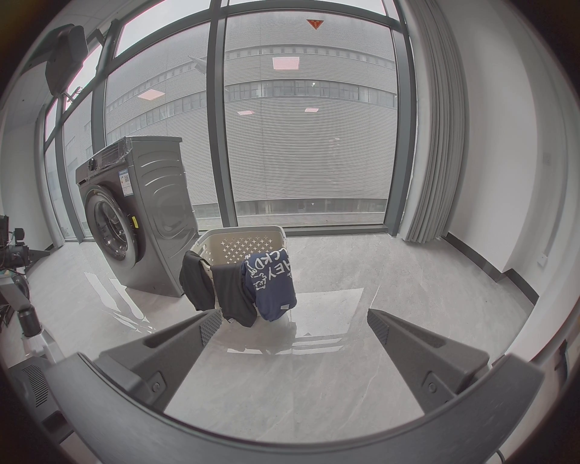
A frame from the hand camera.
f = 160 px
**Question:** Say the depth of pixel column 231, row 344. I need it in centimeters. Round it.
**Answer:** approximately 54cm

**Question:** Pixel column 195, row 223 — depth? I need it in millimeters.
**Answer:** approximately 931mm

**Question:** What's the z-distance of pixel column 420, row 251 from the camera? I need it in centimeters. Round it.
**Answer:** approximately 108cm

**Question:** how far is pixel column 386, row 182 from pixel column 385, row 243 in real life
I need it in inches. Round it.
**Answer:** approximately 22in

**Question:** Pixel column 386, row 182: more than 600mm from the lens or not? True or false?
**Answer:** true

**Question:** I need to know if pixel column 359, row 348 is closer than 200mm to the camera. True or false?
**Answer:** false

